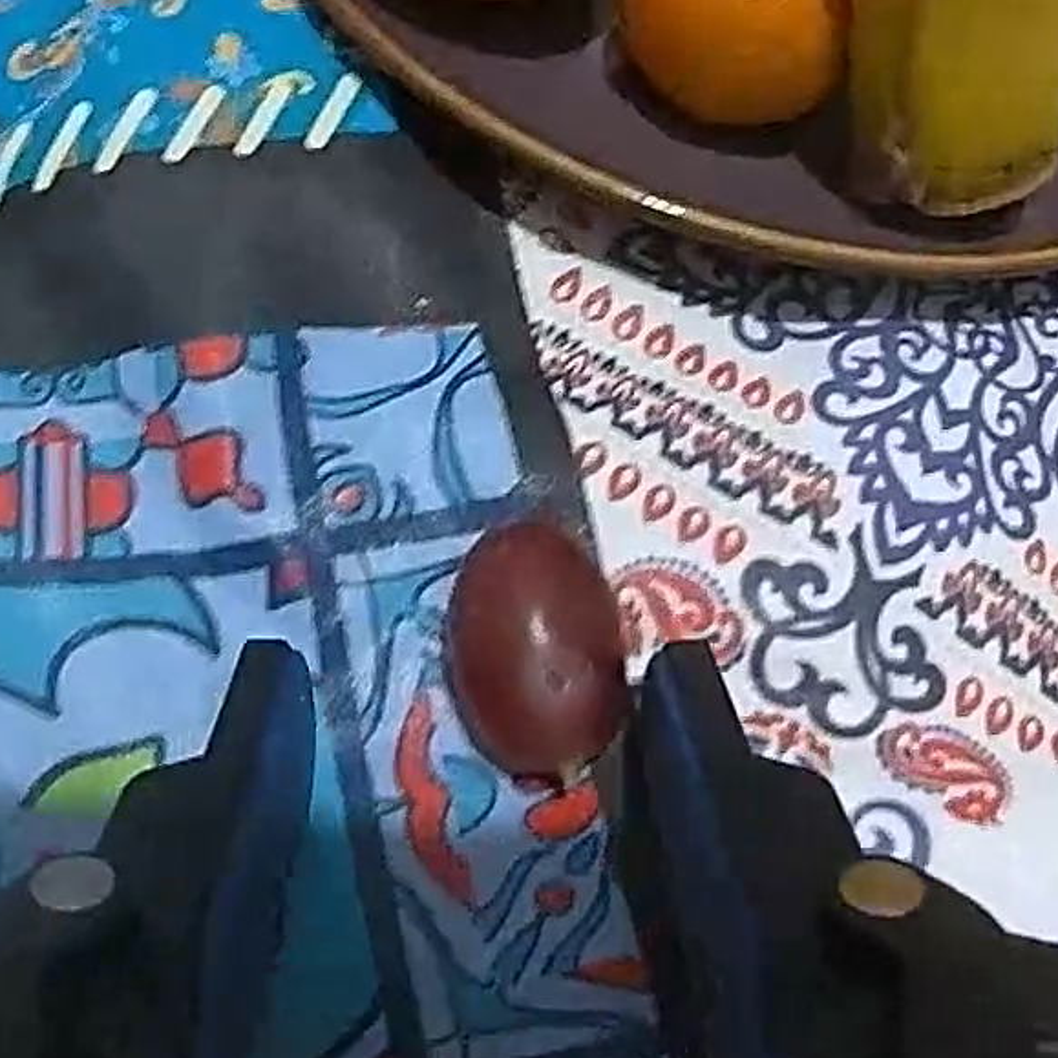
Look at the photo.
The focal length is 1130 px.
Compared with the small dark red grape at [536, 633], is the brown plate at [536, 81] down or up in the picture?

up

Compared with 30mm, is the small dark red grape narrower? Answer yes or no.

yes

